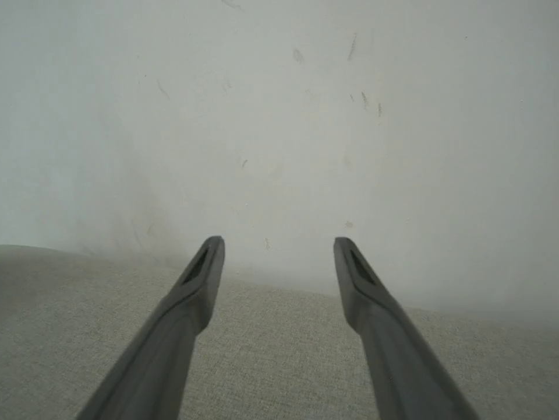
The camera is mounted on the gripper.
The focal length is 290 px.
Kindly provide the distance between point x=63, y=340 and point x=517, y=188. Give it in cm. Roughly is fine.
About 49 centimetres.

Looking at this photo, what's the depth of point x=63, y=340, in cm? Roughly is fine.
About 25 centimetres.

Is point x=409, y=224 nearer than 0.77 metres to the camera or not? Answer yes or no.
Yes.

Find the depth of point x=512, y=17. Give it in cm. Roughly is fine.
About 26 centimetres.

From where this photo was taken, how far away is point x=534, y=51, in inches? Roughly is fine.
About 10 inches.

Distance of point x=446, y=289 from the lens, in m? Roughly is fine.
About 0.40 metres.

